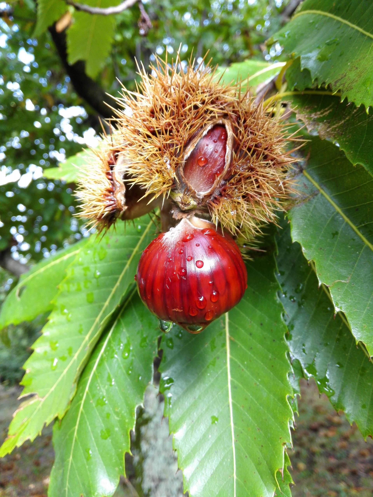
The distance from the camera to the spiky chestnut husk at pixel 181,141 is 10.4 cm.
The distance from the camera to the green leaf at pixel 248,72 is 15.8 cm.
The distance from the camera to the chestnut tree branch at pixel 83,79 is 29.7 cm.
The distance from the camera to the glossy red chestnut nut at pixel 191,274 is 9.3 cm.
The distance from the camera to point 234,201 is 10.2 cm.
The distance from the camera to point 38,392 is 14.0 cm.
